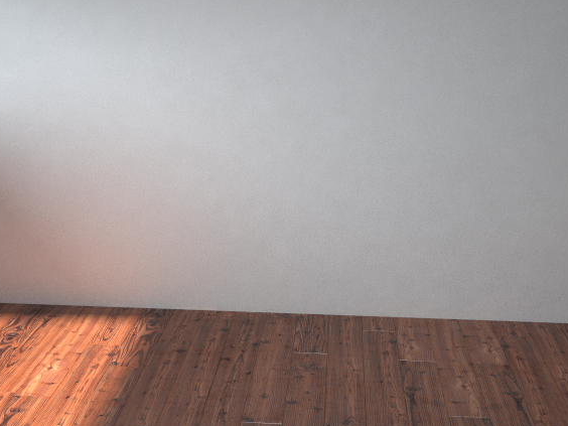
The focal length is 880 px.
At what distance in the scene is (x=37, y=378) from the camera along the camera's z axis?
129 inches

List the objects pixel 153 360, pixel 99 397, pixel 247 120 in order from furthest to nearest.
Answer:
1. pixel 247 120
2. pixel 153 360
3. pixel 99 397

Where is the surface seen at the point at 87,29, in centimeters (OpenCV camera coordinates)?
(-84, -77, 363)

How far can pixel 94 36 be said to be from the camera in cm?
364

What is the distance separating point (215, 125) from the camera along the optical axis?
370cm

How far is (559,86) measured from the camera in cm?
356

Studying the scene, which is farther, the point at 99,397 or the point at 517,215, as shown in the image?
the point at 517,215

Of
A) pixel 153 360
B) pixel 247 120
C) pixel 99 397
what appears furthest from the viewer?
pixel 247 120

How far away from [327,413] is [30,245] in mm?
1602

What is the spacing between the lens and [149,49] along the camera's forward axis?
3637 millimetres

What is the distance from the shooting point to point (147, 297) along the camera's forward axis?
154 inches

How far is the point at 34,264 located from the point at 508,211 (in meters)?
2.05

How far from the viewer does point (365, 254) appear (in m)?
3.80

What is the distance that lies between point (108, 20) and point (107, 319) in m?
1.26

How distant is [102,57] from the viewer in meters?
3.66

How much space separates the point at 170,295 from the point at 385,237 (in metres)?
0.96

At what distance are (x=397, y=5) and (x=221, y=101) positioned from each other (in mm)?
832

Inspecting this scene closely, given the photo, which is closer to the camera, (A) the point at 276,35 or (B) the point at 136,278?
(A) the point at 276,35

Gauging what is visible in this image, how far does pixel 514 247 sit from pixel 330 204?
2.53 ft

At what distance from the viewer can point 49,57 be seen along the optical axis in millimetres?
3676

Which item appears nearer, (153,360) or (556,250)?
(153,360)

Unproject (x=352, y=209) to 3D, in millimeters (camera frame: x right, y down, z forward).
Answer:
(288, -17, 3753)

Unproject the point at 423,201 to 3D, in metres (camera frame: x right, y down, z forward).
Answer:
(0.58, -0.05, 3.72)
